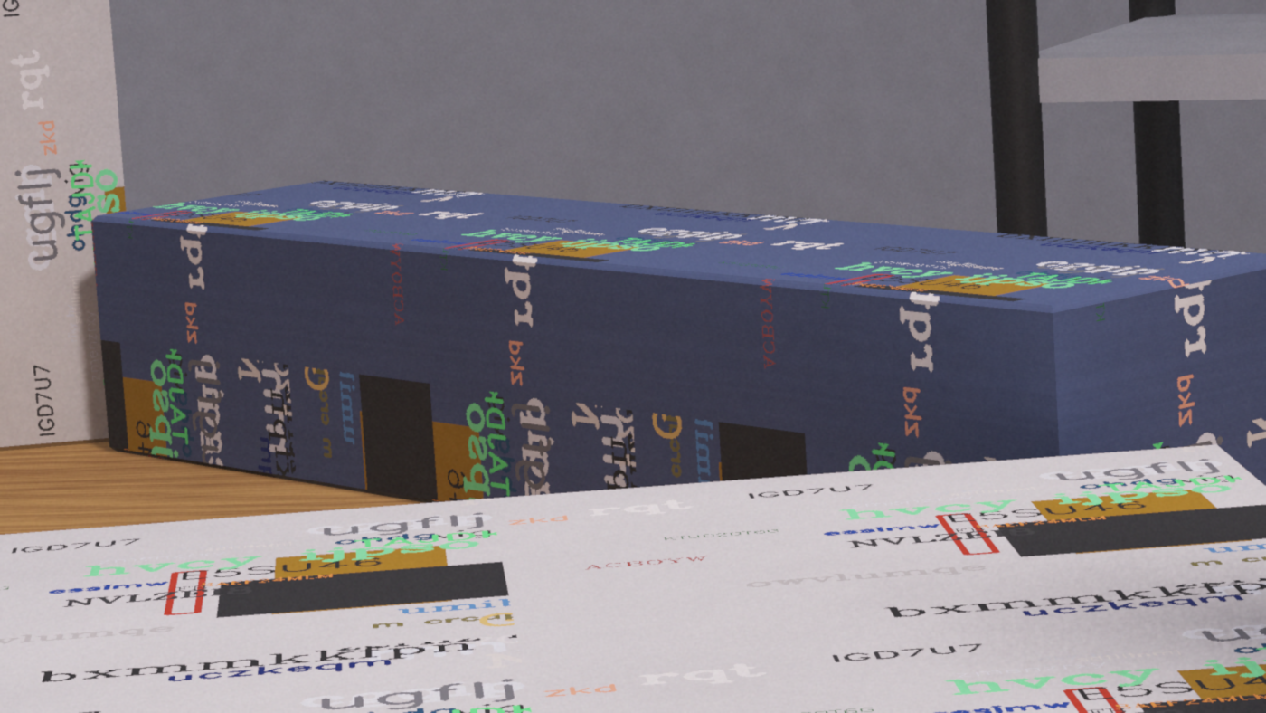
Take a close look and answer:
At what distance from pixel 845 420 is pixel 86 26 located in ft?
0.606

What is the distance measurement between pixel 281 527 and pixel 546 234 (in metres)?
0.125

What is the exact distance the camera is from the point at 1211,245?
4239 millimetres

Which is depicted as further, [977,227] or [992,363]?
[977,227]

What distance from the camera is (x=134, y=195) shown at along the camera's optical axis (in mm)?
3852

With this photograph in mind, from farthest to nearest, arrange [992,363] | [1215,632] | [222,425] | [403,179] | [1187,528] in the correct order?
[403,179]
[222,425]
[992,363]
[1187,528]
[1215,632]

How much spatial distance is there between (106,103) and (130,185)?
125.24 inches

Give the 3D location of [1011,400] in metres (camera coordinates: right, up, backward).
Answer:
(0.047, -0.005, -0.535)

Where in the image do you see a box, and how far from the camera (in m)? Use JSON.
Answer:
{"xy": [648, 343], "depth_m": 0.586}

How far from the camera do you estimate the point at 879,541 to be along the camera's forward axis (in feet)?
1.575

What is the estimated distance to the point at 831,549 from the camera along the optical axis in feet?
1.566

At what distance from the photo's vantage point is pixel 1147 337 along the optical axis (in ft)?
1.768

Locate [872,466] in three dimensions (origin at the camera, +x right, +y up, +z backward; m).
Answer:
(0.031, -0.014, -0.556)

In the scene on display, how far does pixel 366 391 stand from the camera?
636 mm

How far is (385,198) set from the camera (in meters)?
0.683

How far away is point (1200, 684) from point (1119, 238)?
3.824m

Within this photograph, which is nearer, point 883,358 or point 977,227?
point 883,358

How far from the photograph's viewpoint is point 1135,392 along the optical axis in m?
0.538
